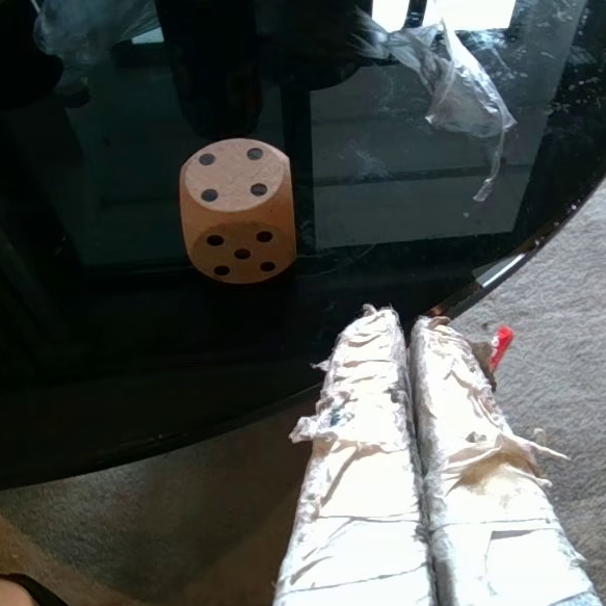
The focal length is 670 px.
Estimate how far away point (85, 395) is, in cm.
29.8
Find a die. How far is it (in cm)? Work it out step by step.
Position in the image: (236, 195)
Edge pixels: (231, 139), (243, 282)
Apparent span = √((243 - 231)² + (282 - 139)²) = 144 px
True span ≈ 6.5 cm
Distance = focal length · true span / apparent span = 670 · 6.5 / 144 = 30.2 cm
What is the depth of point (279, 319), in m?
0.319
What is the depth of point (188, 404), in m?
0.297
